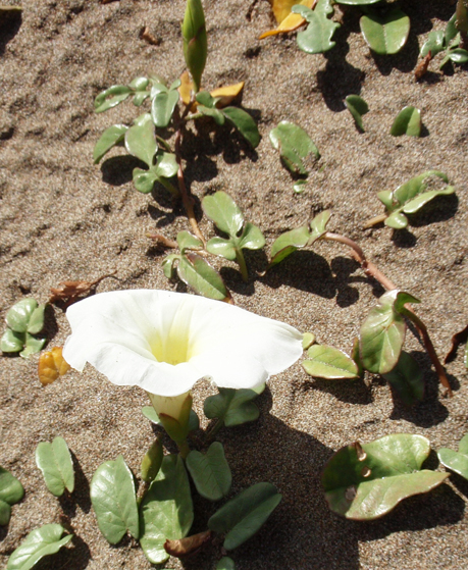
* **depth of the green leaf located at (377, 475):** 19cm
* **depth of the withered leaf located at (188, 545):** 18cm
* **depth of point (344, 62):** 26cm
